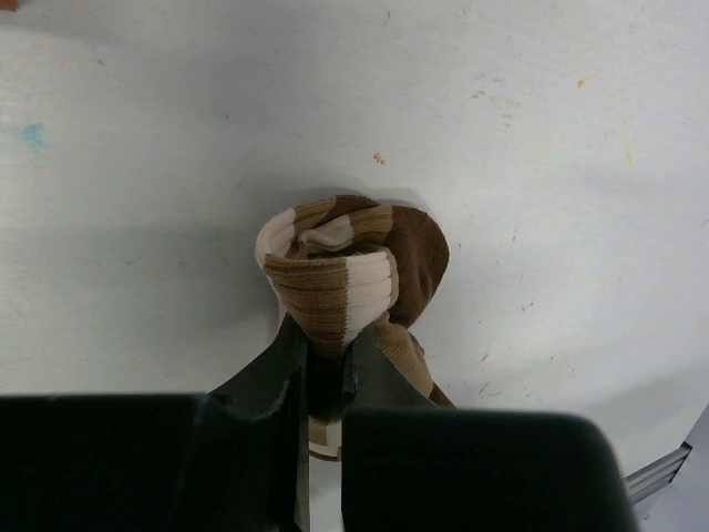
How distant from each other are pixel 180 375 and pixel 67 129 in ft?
0.30

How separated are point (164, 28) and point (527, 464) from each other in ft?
0.41

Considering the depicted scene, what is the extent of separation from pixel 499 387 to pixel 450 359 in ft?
0.21

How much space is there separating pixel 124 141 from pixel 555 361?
0.958 ft

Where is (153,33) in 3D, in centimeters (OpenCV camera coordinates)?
(-5.1, -6.0, 11.0)

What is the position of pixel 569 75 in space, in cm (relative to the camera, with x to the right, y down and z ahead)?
(9.4, -8.4, 18.6)

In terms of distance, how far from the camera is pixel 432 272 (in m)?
0.19

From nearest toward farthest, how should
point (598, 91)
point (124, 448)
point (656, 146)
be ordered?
point (124, 448)
point (598, 91)
point (656, 146)

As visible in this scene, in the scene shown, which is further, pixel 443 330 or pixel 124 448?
pixel 443 330

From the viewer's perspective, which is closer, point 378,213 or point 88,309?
point 88,309

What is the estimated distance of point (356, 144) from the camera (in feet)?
0.50

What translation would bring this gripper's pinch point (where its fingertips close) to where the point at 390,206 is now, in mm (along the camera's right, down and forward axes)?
(20, -41, 13)

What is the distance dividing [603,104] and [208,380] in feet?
0.71

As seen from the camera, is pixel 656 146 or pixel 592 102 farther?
pixel 656 146

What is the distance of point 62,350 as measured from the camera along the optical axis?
0.14m

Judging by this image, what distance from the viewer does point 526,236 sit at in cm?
22.2

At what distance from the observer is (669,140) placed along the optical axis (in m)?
0.25

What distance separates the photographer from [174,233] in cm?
13.5

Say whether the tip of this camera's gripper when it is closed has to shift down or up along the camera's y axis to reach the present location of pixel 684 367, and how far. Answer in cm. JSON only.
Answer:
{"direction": "down", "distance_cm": 8.6}

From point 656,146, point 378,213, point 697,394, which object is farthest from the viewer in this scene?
point 697,394

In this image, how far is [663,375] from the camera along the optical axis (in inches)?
16.95

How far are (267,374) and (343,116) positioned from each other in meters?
0.09

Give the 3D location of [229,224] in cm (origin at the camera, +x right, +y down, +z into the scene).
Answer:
(-4.0, -1.5, 14.3)

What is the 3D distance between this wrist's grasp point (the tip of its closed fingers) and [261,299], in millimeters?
31

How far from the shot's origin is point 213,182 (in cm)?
13.4

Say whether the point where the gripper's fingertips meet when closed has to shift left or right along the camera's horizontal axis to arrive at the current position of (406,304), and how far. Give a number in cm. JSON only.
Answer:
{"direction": "right", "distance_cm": 2.8}

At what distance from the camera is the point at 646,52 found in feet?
0.67
